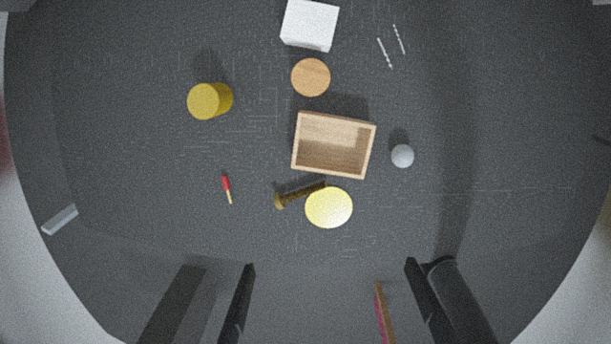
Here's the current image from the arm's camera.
Measured from the camera, the block located at (309, 25) is 26.6 cm away.
The coaster located at (328, 207) lies at roughly 42.5 cm from the camera.
The real-world distance between the coaster located at (328, 207) and the ball located at (402, 156) is approximately 16.4 cm.
The distance of the surface at (255, 311) from the block located at (309, 25) is about 216.4 cm.
